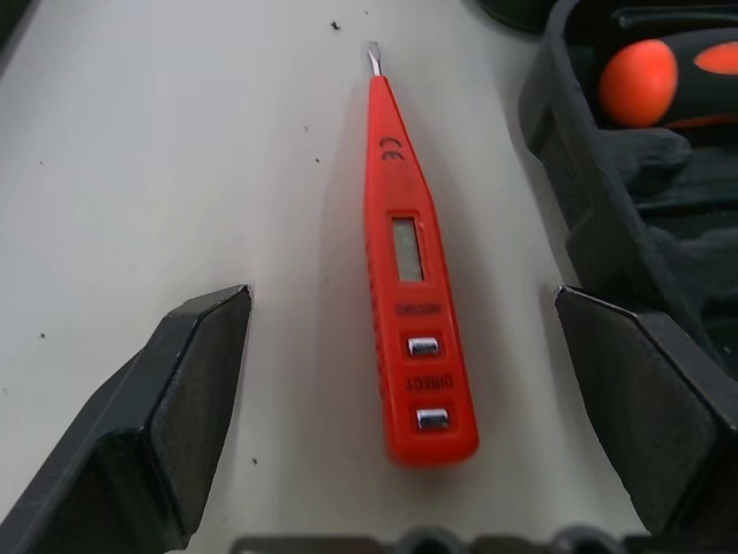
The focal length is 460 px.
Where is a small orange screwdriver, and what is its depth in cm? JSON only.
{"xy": [405, 277], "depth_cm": 9.9}
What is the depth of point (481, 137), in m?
0.128
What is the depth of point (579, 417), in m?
0.098
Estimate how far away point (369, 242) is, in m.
0.105
